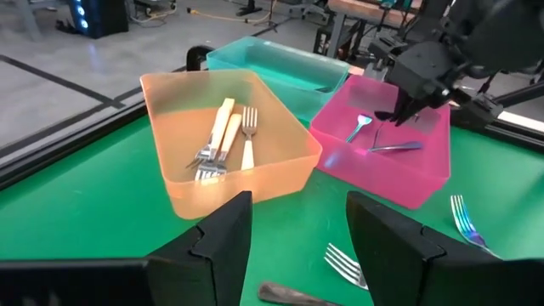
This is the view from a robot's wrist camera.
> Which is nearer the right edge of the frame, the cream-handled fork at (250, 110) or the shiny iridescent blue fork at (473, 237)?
the shiny iridescent blue fork
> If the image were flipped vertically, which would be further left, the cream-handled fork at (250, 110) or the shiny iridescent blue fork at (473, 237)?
the cream-handled fork
